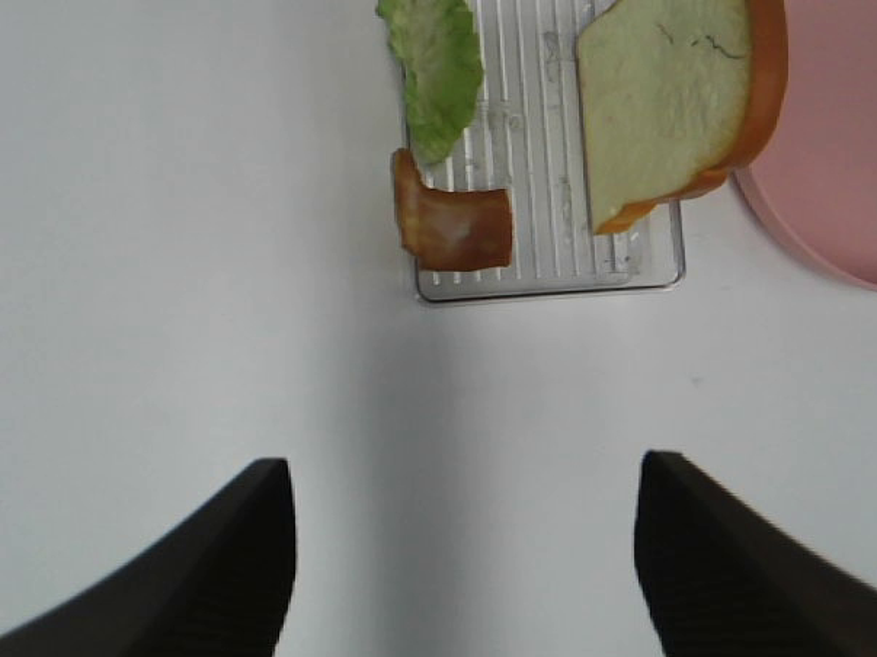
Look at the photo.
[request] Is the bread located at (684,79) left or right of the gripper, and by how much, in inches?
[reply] Right: 3.8 inches
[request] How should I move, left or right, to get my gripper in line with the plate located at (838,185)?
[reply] Right
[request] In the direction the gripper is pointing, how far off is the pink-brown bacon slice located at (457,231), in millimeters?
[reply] 264 millimeters
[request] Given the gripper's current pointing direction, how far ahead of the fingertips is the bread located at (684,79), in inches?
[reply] 8.6 inches
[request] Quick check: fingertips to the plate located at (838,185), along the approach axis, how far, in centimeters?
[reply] 31.2 centimeters
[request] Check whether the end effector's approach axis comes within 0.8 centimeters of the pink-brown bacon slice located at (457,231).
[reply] No
